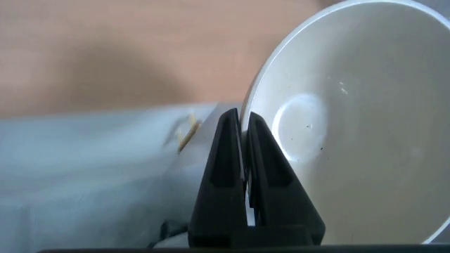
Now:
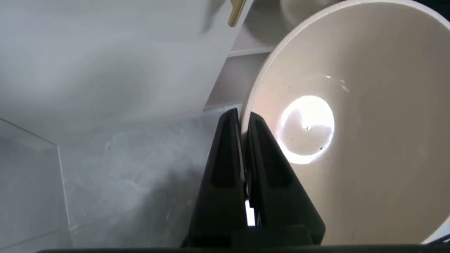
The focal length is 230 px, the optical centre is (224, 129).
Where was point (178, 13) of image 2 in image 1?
[143, 145]
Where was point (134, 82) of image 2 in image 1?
[109, 168]
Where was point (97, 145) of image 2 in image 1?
[67, 197]
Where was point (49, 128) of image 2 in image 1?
[32, 192]
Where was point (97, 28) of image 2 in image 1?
[91, 156]
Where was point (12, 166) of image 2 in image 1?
out of view
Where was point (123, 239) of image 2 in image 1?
out of view
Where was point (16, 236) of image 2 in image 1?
out of view
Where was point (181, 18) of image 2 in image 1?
[146, 146]
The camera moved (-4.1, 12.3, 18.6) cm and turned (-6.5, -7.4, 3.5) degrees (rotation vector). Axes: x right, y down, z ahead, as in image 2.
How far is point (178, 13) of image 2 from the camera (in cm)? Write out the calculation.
Match in image 1: (143, 145)
Lens distortion: small
With the camera's turn undone = (143, 145) rotated by (6.5, 7.4, -3.5) degrees = (176, 123)
Shift in y = 123 - 13 = 110 px
Pixels from centre = 123 - 129 = -6 px
Depth = (focal length × move down - pixels from centre × move ahead) / shift = (230 × 12.3 - (-6) × 18.6) / 110 = (2829 - (-111.6)) / 110 = 2940.6 / 110 = 26.7 cm
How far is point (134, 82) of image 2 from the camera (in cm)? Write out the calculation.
Match in image 1: (109, 168)
Lens distortion: small
With the camera's turn undone = (109, 168) rotated by (6.5, 7.4, -3.5) degrees = (147, 146)
Shift in y = 146 - 82 = 64 px
Pixels from centre = 146 - 129 = 17 px
Depth = (focal length × move down - pixels from centre × move ahead) / shift = (230 × 12.3 - 17 × 18.6) / 64 = (2829 - 316.2) / 64 = 2512.8 / 64 = 39.3 cm
